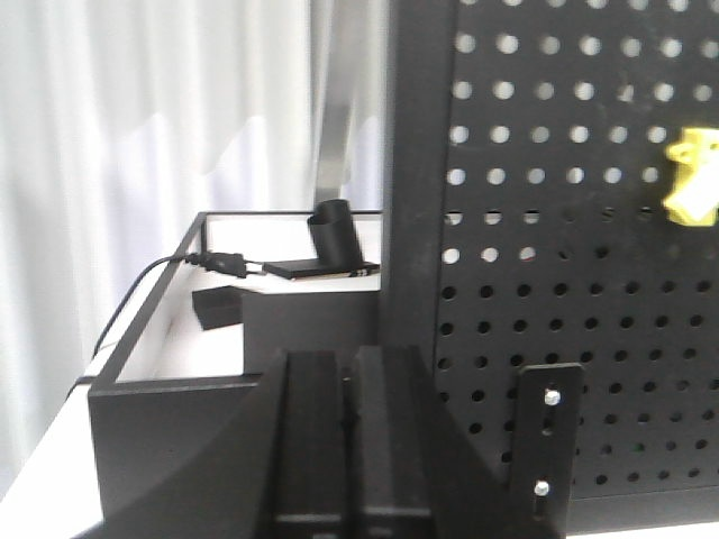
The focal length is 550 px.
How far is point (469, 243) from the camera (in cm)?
22.2
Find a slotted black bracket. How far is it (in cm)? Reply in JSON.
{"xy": [551, 387], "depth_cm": 24.1}
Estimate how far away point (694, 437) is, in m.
0.261
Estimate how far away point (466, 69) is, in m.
0.204
